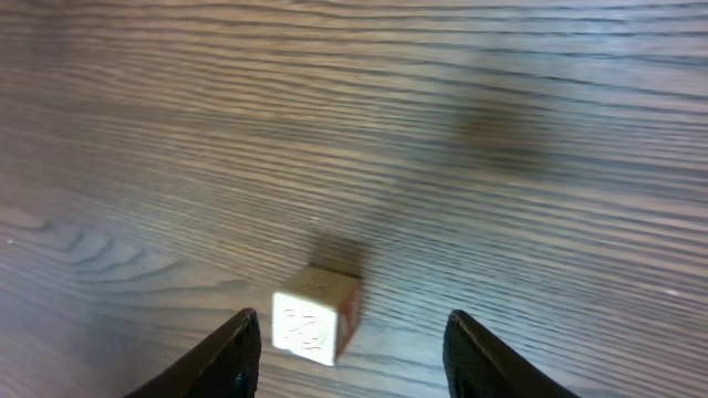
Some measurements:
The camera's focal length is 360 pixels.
> if the hand moves 10 centimetres straight ahead, does it still fall short of the pale block
Answer yes or no.
no
> Does the pale block lie on the left-hand or right-hand side of the gripper?
left
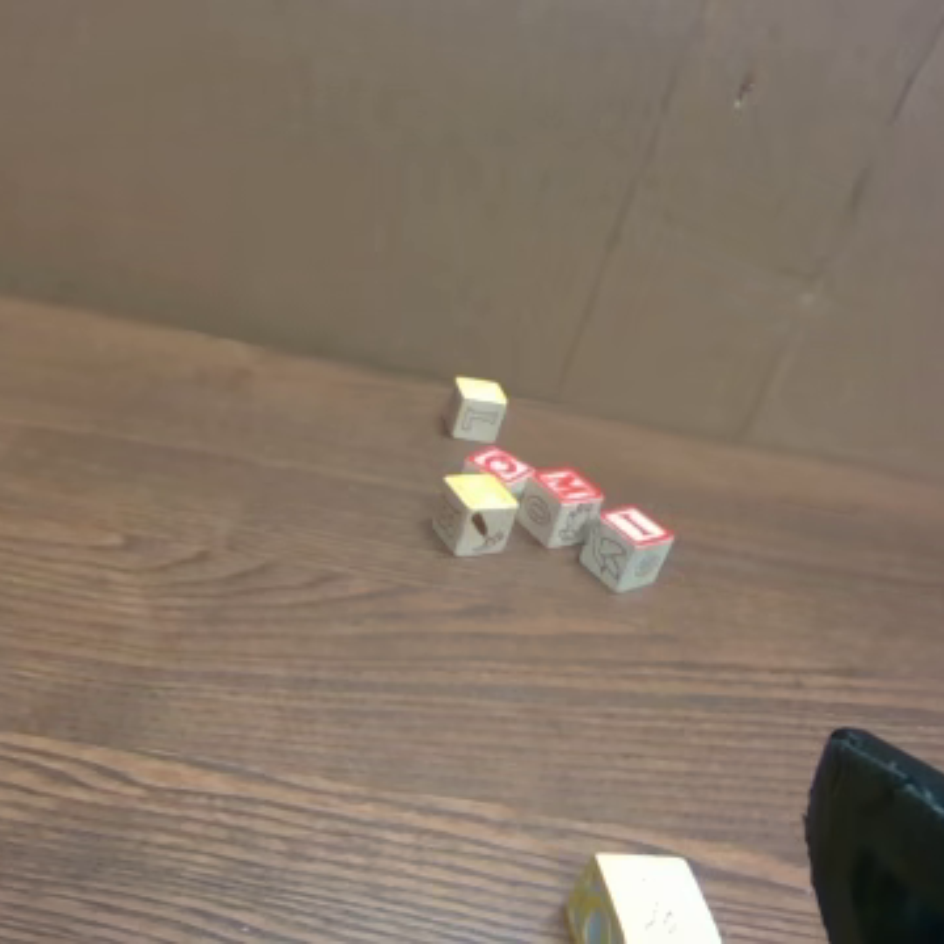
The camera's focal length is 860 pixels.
> if the hand moves 80 centimetres straight ahead, does it still fall short of the pale block at pixel (473, 415)
Answer yes or no.
no
> Does the cream pretzel-marked block at pixel (473, 520) lie on the left-hand or right-hand side of the gripper?
right
